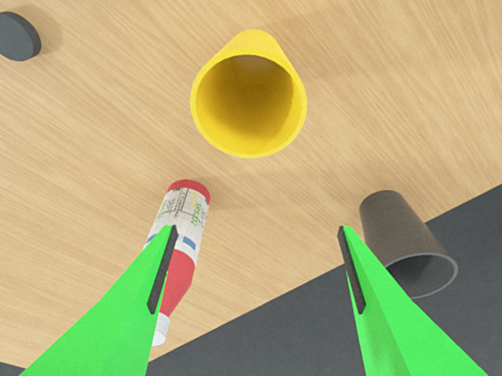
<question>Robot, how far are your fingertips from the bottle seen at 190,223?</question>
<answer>roughly 0.183m</answer>
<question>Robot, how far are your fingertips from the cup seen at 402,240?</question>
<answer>roughly 0.205m</answer>
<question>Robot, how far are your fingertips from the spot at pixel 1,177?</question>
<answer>roughly 0.360m</answer>
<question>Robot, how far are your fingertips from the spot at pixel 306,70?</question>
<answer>roughly 0.183m</answer>
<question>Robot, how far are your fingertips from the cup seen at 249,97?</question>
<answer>roughly 0.152m</answer>
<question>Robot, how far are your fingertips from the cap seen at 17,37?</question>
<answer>roughly 0.255m</answer>
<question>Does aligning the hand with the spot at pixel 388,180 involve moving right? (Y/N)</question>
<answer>Y</answer>
